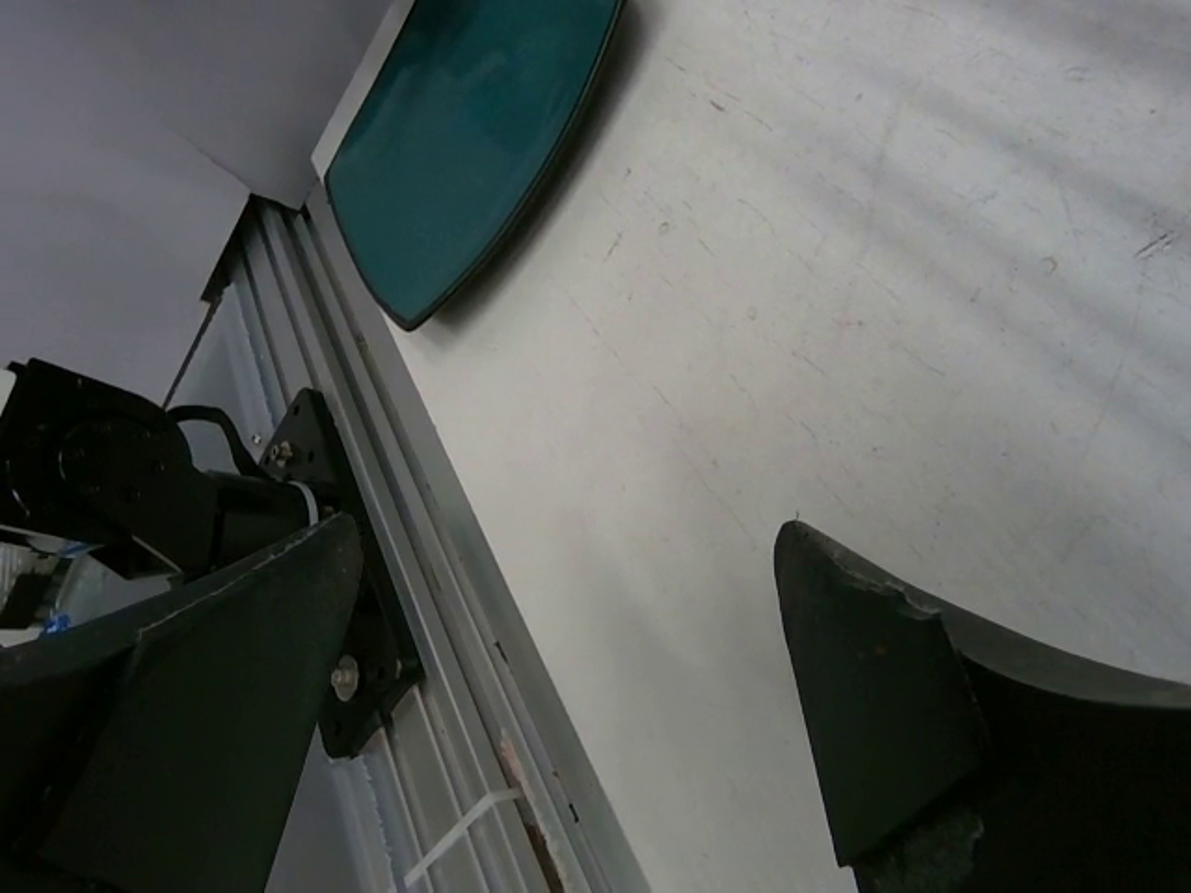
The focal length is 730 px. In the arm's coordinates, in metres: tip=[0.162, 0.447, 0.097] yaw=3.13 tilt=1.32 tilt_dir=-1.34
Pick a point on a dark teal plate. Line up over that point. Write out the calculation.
Dark teal plate: at (481, 88)
Where the gripper would land: (764, 585)
Gap right in the image ≈ -0.106 m
Gap up in the image ≈ 0.229 m
Image right, in the arm's axes = (cos(yaw), sin(yaw)) = (cos(3.13), sin(3.13)) = (-1.000, 0.012)
Image up, in the arm's axes = (-sin(yaw), cos(yaw)) = (-0.012, -1.000)
Move = gap right × image right + gap up × image up = -0.106 × (-1.000, 0.012) + 0.229 × (-0.012, -1.000) = (0.103, -0.230) m
New position = tip + move = (0.162, 0.447) + (0.103, -0.230) = (0.265, 0.217) m
Length of the move = √(0.103² + (-0.230)²) = 0.252 m
Already lined up (within 0.02 m)? 0.252 ≥ 0.02, so no
